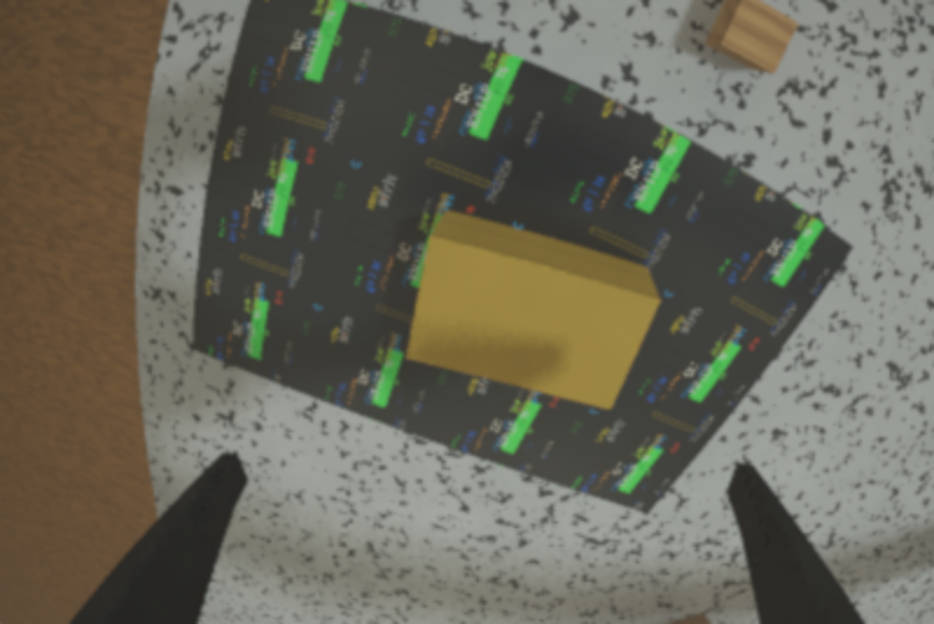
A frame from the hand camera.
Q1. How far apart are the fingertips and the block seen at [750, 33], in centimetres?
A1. 15.0 centimeters

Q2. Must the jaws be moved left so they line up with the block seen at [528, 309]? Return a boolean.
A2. false

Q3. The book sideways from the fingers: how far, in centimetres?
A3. right by 0.3 centimeters

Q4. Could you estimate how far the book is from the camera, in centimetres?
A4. 15.5 centimeters

